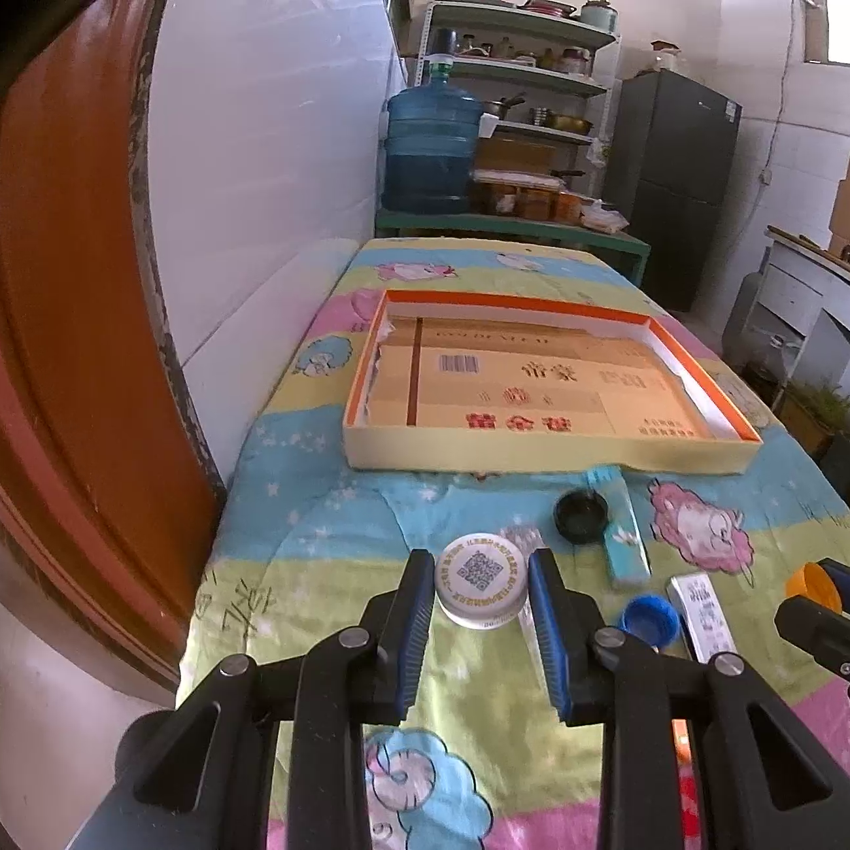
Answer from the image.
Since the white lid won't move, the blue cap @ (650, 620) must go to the left in the image to meet it.
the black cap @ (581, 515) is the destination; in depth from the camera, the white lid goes farther
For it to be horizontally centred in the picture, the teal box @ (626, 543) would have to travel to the left.
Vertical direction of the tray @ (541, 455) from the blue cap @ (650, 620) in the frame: up
